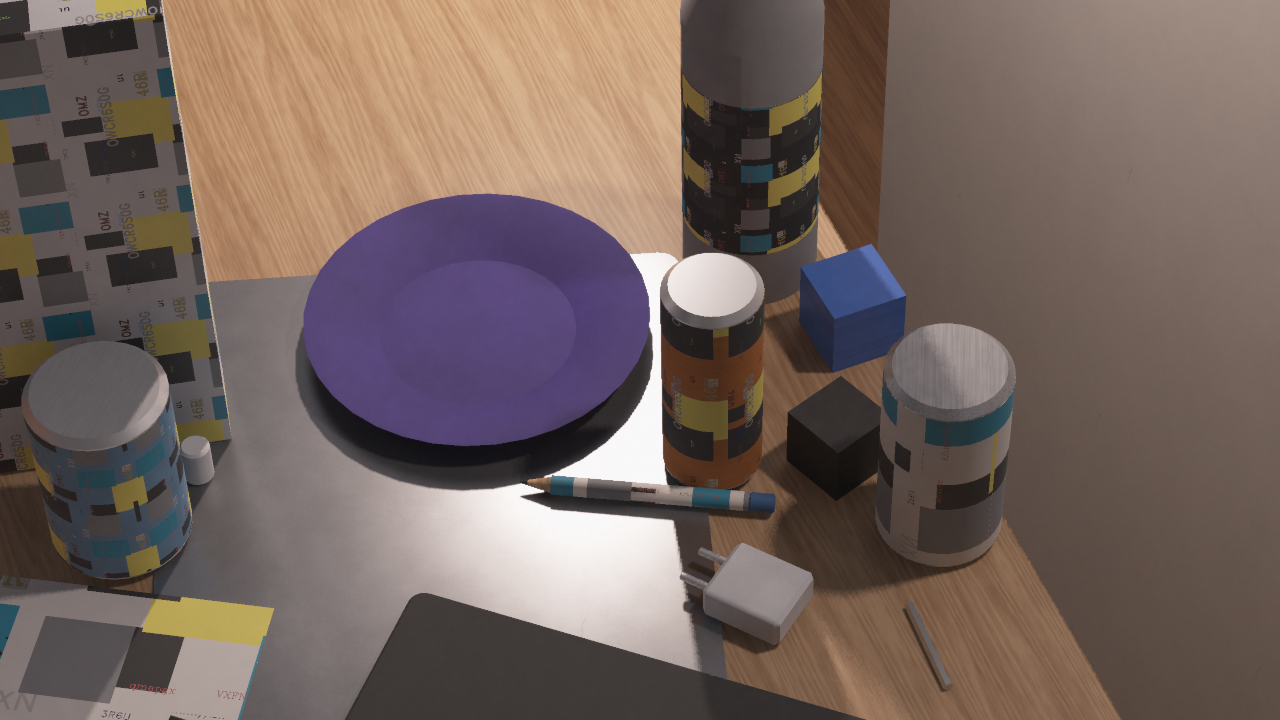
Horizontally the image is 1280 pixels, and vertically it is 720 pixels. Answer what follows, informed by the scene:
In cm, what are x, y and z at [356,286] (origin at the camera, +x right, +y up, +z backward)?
(-15.8, 4.1, -184.0)

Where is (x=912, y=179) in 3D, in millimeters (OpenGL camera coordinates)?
(207, 137, -2504)

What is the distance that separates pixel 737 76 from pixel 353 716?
386mm

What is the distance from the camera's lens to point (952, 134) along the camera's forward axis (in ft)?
7.844

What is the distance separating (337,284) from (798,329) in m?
0.258

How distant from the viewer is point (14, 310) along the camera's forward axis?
167.9 centimetres

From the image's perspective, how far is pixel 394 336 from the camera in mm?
1824

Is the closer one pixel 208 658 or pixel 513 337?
pixel 208 658

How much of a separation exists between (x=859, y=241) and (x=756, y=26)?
1.423 m

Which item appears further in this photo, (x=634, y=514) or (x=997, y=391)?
(x=634, y=514)

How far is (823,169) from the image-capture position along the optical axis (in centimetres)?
318.1

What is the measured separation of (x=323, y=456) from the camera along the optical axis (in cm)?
177.0

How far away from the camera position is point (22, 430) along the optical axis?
68.67 inches

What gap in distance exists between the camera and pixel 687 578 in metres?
1.694

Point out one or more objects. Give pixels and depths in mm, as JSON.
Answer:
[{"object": "can", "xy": [108, 459], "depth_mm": 1642}]

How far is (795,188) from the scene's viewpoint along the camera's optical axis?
1.787m

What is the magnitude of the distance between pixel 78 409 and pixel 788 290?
16.45 inches

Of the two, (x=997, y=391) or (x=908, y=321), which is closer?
(x=997, y=391)
